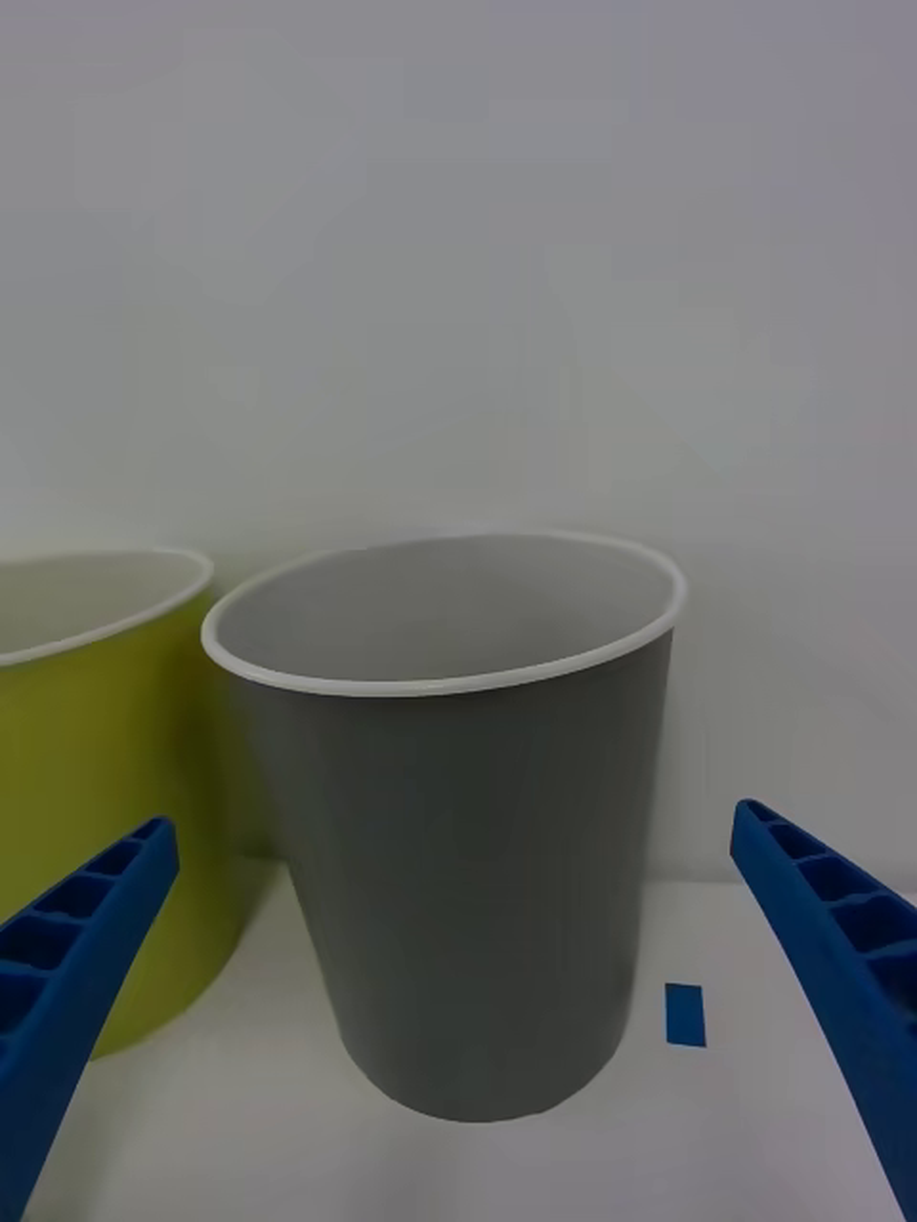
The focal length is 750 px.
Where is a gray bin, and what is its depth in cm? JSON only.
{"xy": [470, 821], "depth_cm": 26.3}
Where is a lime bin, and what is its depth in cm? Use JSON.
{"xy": [115, 762], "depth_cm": 33.8}
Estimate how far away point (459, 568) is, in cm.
41.5
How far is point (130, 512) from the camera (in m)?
0.453
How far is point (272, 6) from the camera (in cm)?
35.1
